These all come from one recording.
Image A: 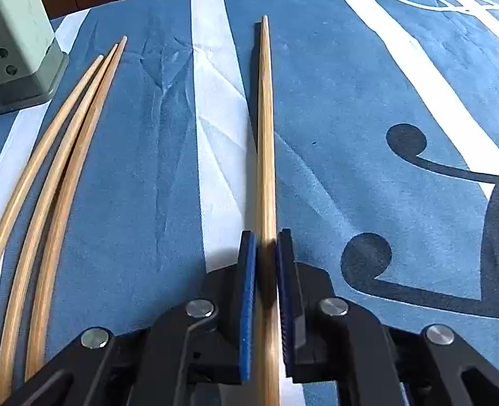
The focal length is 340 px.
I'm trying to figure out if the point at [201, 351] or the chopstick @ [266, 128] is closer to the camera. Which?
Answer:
Between the point at [201, 351] and the chopstick @ [266, 128], the one that comes first in depth is the point at [201, 351].
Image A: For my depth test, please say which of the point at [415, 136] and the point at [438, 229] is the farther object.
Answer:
From the camera's viewpoint, the farther of the point at [415, 136] and the point at [438, 229] is the point at [415, 136].
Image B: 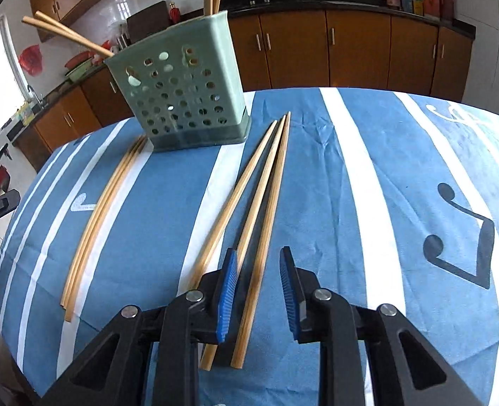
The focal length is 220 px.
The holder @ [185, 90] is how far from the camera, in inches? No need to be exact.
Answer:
Seen from the camera, the holder @ [185, 90] lies at a depth of 8 in.
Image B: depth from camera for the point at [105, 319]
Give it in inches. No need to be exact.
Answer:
Along the camera's viewing axis, the point at [105, 319] is 5 in out.
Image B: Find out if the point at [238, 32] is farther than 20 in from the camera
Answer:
yes
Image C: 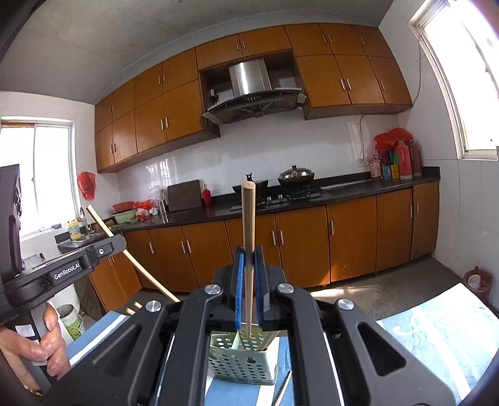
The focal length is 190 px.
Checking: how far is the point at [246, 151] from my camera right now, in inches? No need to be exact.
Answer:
Measured from the camera, the point at [246, 151] is 75 in away.
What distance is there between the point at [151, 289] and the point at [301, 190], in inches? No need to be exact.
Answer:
The estimated distance from the point at [301, 190] to the point at [151, 289] is 73 in.
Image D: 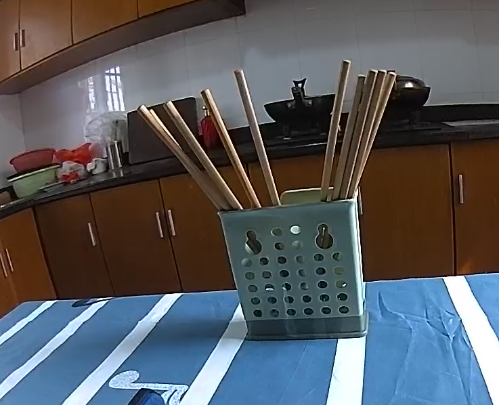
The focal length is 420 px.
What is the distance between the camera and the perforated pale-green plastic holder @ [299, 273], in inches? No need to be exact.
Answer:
The distance from the camera to the perforated pale-green plastic holder @ [299, 273] is 16 in.
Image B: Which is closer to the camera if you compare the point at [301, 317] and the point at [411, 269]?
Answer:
Looking at the point at [301, 317] and the point at [411, 269], what sits nearer the lens is the point at [301, 317].
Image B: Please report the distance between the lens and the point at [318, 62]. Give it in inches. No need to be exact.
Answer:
The distance from the camera to the point at [318, 62] is 42 in.
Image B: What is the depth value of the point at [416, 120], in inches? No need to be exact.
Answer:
The point at [416, 120] is at a depth of 9 in.
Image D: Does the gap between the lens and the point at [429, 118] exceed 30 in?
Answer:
yes
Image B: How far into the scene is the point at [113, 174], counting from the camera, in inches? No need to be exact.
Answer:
Seen from the camera, the point at [113, 174] lies at a depth of 10 in.
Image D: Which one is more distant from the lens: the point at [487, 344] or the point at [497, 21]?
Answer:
Given the point at [487, 344] and the point at [497, 21], the farther one from the lens is the point at [497, 21].
